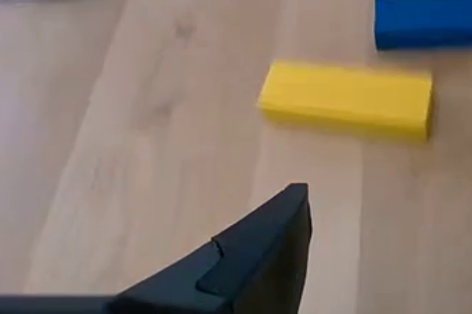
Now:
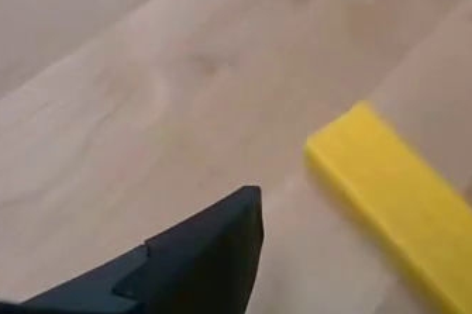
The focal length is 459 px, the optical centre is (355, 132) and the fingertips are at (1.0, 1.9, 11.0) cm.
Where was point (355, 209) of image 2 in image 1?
[320, 120]
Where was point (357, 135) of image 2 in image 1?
[285, 78]
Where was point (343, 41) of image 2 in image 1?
[235, 40]
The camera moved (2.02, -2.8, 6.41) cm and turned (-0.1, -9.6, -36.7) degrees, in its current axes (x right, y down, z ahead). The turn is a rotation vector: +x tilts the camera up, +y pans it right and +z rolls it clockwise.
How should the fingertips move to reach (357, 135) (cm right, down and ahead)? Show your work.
Match in image 1: (285, 78)
Lens distortion: small
Without the rotation = (285, 78) rotated by (0.1, 9.6, 36.7) degrees = (403, 70)
Shift in y = 70 - 135 = -65 px
Pixels from centre = 70 - 132 = -62 px
Depth = (focal length * move down - pixels from centre * move ahead) / shift = (459 * (-2.8) - (-62) * 6.41) / (-65) = (-1285.2 - (-397.42)) / (-65) = -887.78 / (-65) = 13.7 cm
Right of the camera = (x - centre x) * depth / focal length = (357 - 355) * 13.7 / 459 = 0.1 cm
Down from the camera = (y - centre y) * depth / focal length = (135 - 132) * 13.7 / 459 = 0.1 cm
Offset = (right, down, depth) - fingertips = (0.1, 0.1, 13.7) - (1.0, 1.9, 11.0) = (-0.9, -1.8, 2.7) cm
If I closed now, would that point be between the fingertips? no
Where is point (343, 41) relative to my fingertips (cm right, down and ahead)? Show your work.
Match in image 1: (235, 40)
Lens distortion: small
Without the rotation = (235, 40) rotated by (0.1, 9.6, 36.7) degrees = (386, 12)
Shift in x = 386 - 343 = 43 px
Pixels from centre = 386 - 355 = 31 px
Depth = (focal length * move right - pixels from centre * move ahead) / shift = (459 * 2.02 - 31 * 6.41) / 43 = (927.18 - 198.71) / 43 = 728.47 / 43 = 16.9 cm
Right of the camera = (x - centre x) * depth / focal length = (343 - 355) * 16.9 / 459 = -0.4 cm
Down from the camera = (y - centre y) * depth / focal length = (41 - 132) * 16.9 / 459 = -3.4 cm
Offset = (right, down, depth) - fingertips = (-0.4, -3.4, 16.9) - (1.0, 1.9, 11.0) = (-1.4, -5.3, 5.9) cm
If I closed now, would that point be between the fingertips? no
